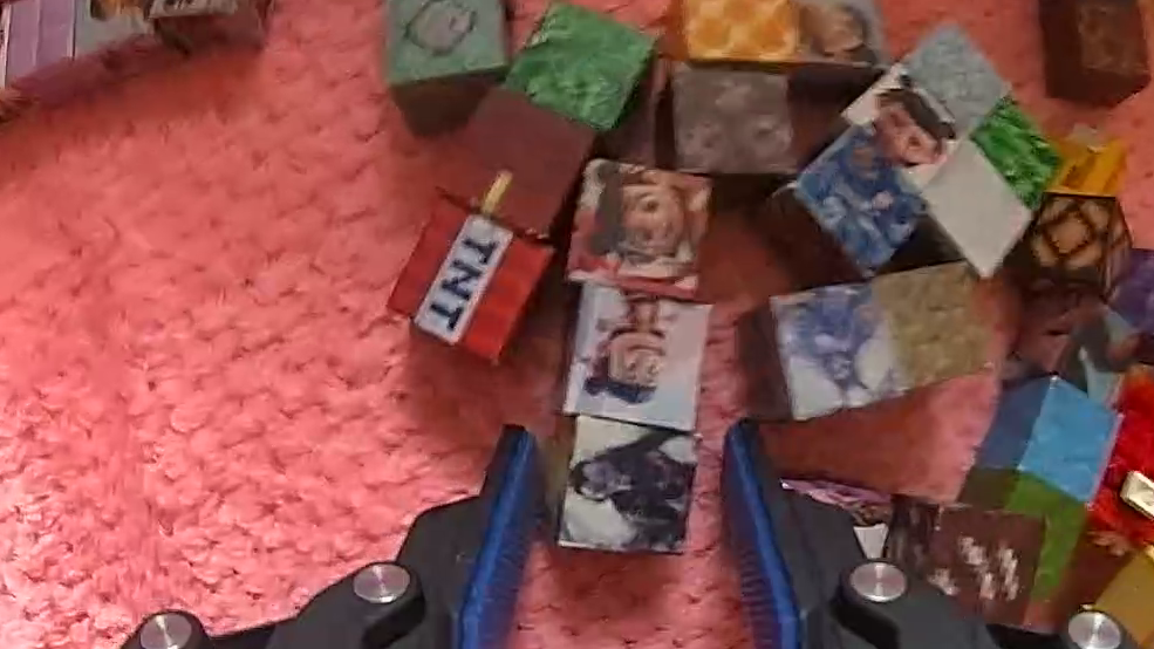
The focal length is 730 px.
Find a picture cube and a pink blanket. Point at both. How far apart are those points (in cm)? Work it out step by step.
Picture cube: pixel (627, 486), depth ≈ 10.3 cm
Pink blanket: pixel (62, 357), depth ≈ 11.1 cm
Offset in the image plane ≈ 11.4 cm
Depth offset = 11.1 - 10.3 = 0.8 cm
Total distance = sqrt(offset in the image plane^2 + depth offset^2) = sqrt(11.4^2 + 0.8^2) = 11.4 cm
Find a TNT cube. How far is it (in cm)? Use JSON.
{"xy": [475, 293], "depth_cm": 10.7}
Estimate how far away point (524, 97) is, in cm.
11.2
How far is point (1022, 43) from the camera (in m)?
0.151
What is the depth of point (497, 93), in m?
0.111
